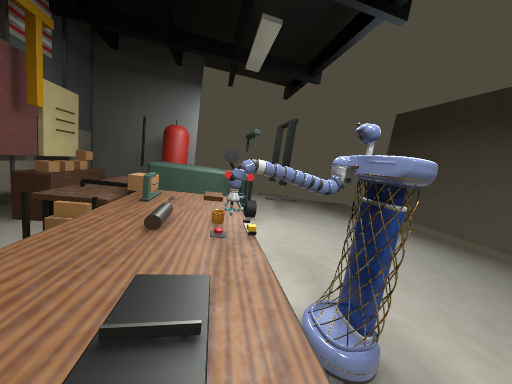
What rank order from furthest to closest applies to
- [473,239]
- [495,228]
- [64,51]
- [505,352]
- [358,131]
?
[473,239], [495,228], [64,51], [505,352], [358,131]

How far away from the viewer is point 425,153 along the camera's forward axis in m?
7.02

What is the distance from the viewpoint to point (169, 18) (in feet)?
13.30

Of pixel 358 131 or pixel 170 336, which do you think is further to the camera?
pixel 358 131

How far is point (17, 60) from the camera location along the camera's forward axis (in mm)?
3176

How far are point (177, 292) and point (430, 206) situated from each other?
29.040ft

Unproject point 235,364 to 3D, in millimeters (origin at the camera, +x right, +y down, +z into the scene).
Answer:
(-50, 425, 464)

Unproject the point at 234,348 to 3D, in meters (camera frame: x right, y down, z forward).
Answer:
(-0.057, 0.418, 0.503)

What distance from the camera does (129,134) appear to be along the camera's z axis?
5.73m

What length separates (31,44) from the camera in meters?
3.09

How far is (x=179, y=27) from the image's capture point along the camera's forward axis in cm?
465.8

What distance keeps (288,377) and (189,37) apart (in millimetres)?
5986

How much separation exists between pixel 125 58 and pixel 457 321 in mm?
8565

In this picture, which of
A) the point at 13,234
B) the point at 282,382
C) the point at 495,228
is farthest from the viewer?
the point at 495,228

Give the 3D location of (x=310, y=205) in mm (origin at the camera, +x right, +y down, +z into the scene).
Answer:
(2269, 562, 7843)

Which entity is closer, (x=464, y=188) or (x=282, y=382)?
(x=282, y=382)

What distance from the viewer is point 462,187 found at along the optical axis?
5.88m

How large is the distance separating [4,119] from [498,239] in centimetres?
1105.9

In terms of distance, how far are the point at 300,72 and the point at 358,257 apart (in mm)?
5302

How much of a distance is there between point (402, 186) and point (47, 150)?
5944 millimetres

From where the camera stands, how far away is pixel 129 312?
0.51 meters

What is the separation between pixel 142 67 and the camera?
18.079 ft

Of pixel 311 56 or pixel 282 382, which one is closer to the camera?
pixel 282 382
